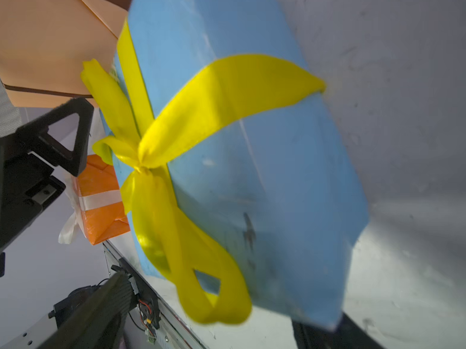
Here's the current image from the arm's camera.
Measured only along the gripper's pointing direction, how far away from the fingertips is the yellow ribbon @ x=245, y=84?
0.3 in
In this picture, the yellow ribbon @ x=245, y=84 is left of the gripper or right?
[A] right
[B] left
[A]
